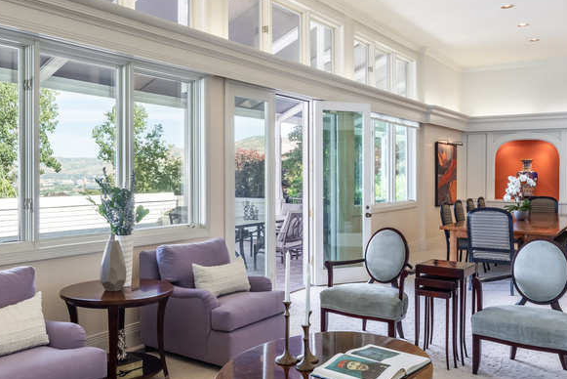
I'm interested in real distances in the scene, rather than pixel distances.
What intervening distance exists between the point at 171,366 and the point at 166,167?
5.70 ft

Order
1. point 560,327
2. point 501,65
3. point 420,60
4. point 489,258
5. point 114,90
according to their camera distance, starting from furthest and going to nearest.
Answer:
point 501,65, point 420,60, point 489,258, point 114,90, point 560,327

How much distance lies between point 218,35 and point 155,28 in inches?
34.4

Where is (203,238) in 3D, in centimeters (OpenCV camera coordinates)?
(-75, 46, 498)

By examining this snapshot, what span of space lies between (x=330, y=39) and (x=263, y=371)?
538 centimetres

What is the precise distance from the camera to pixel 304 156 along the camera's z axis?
6685mm

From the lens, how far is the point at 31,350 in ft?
9.27

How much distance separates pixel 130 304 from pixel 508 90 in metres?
9.93

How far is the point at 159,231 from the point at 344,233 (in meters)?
2.99

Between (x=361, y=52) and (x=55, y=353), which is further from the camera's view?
(x=361, y=52)

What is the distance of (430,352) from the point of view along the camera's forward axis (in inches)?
169

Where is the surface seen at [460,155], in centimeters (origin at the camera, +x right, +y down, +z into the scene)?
(375, -72, 1149)

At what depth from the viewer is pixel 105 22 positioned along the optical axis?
12.8 feet

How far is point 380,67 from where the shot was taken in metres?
8.30

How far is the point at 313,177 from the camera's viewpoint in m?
6.56

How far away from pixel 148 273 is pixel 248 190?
1718 millimetres

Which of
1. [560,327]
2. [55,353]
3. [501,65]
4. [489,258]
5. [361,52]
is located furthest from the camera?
[501,65]

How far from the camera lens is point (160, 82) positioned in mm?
4710

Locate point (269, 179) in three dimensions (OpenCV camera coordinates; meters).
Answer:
(-0.15, -0.11, 5.81)

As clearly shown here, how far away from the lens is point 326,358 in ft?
8.77

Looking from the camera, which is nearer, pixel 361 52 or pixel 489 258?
pixel 489 258

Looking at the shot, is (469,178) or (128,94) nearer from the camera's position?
(128,94)

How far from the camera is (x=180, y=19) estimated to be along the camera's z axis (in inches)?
190
